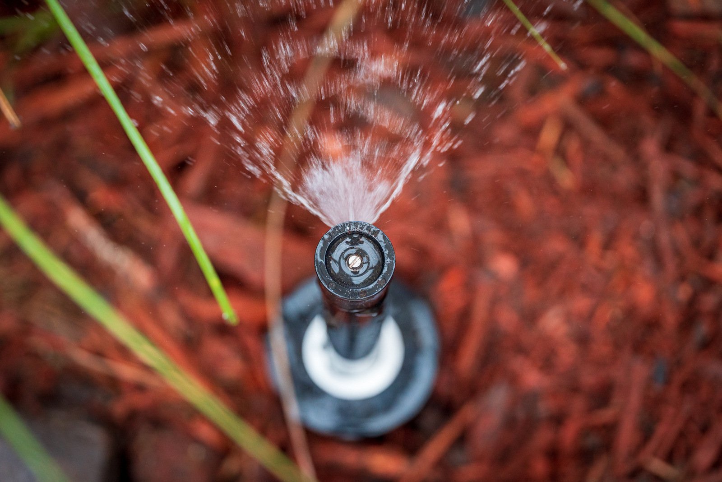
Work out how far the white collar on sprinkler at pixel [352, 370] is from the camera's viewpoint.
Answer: Approximately 25cm
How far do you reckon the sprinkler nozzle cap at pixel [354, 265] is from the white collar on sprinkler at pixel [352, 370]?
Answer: Approximately 9cm
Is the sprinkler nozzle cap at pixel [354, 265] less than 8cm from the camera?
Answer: No
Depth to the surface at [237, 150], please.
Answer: Approximately 27cm
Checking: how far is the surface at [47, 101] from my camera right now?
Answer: Approximately 27cm
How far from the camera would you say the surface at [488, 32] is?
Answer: Approximately 28cm
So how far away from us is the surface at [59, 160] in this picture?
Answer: Approximately 27cm
